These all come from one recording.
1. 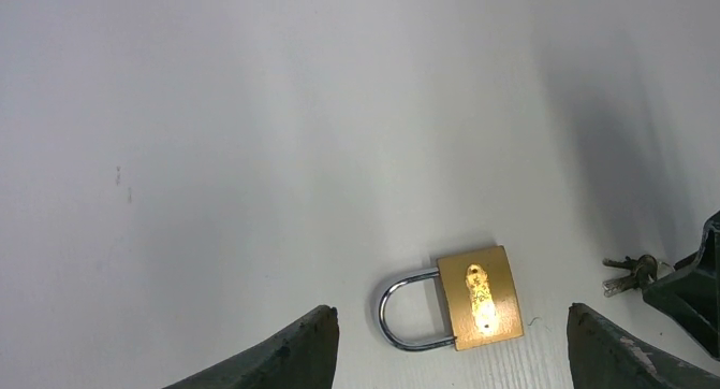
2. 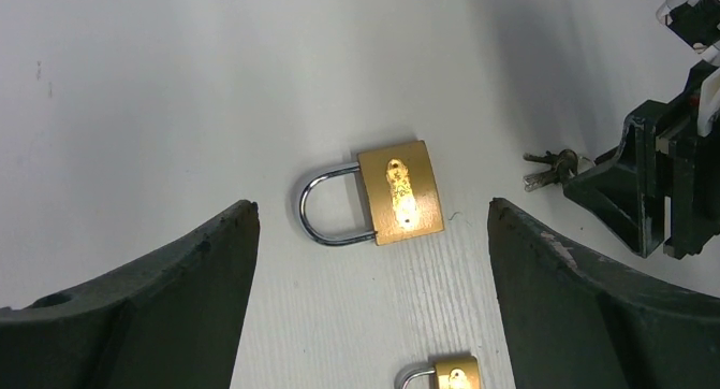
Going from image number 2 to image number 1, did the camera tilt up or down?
up
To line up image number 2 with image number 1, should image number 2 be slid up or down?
down
